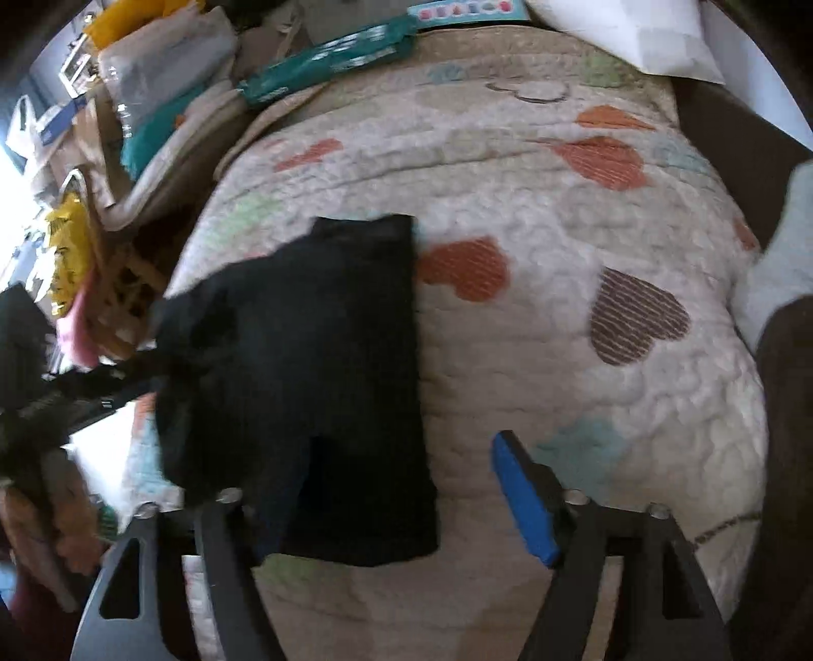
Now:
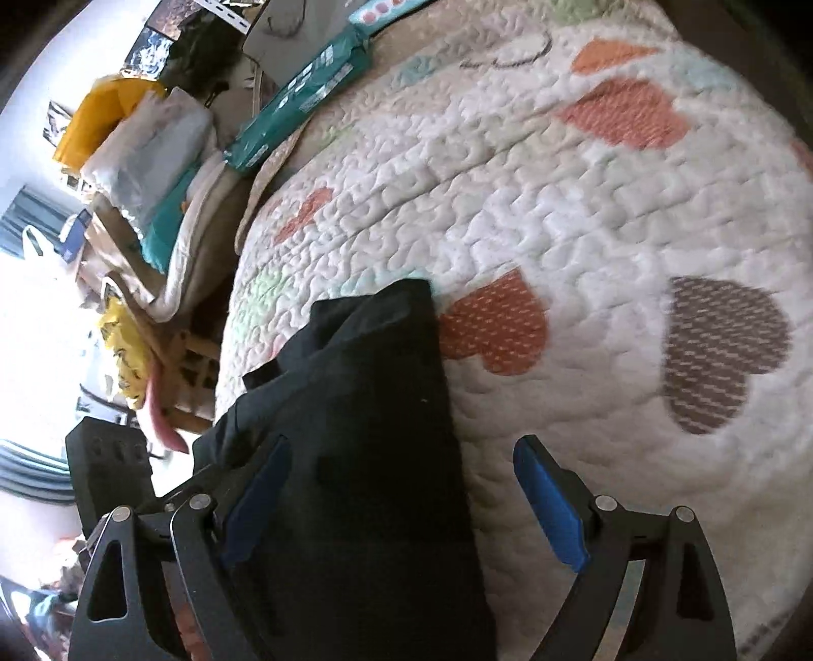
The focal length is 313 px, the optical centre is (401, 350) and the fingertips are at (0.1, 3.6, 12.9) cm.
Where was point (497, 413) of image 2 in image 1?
[460, 326]
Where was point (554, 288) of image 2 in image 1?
[516, 254]
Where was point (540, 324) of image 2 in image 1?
[502, 273]
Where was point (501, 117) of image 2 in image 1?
[509, 134]
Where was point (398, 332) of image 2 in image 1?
[390, 251]
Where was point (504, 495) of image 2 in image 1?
[459, 386]
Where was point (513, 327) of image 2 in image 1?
[480, 271]
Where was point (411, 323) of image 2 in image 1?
[401, 248]
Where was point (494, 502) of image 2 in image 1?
[449, 391]
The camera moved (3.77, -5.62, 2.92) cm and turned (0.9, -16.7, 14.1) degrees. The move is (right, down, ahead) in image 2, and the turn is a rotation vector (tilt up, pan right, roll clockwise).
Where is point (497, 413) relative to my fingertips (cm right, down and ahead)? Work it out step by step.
Match in image 1: (460, 326)
Lens distortion: small
With the camera's turn undone = (460, 326) rotated by (-0.9, 16.7, -14.1) degrees = (554, 302)
Shift in y = 302 - 413 = -111 px
Pixels from centre = 302 - 350 = -48 px
Depth = (focal length * move down - pixels from centre * move ahead) / shift = (313 * (-5.62) - (-48) * 2.92) / (-111) = (-1759.06 - (-140.16)) / (-111) = -1618.9 / (-111) = 14.6 cm
Right of the camera ≈ 4.7 cm
Down from the camera ≈ 3.1 cm
Offset = (right, down, depth) - fingertips = (4.7, 3.1, 14.6) - (0.1, 3.6, 12.9) = (4.6, -0.5, 1.7) cm
Between the fingers? no
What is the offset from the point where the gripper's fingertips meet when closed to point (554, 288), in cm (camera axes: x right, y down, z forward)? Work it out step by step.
Match in image 1: (516, 254)
Lens distortion: too large to triangulate
Estimated depth ≈ 14.1 cm
Right of the camera ≈ 7.6 cm
Down from the camera ≈ -3.1 cm
Offset = (right, down, depth) - fingertips = (7.6, -3.1, 14.1) - (0.1, 3.6, 12.9) = (7.5, -6.7, 1.2) cm
Between the fingers? no
